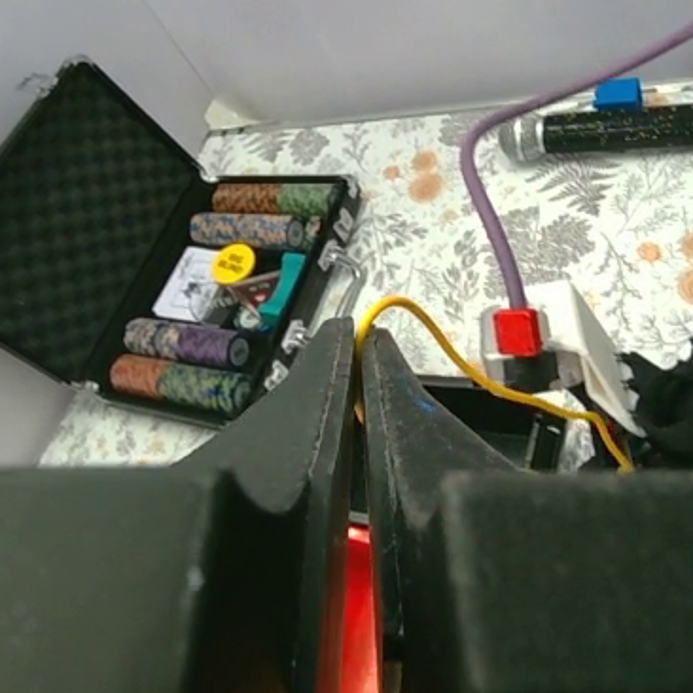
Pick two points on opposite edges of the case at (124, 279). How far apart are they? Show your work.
Physical span ≈ 29.7 cm
Edges: (76, 386), (183, 150)
Apparent span = √((183 - 76)² + (386 - 150)²) = 259 px
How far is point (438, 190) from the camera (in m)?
0.79
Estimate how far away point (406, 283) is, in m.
0.73
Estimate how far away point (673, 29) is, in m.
0.73
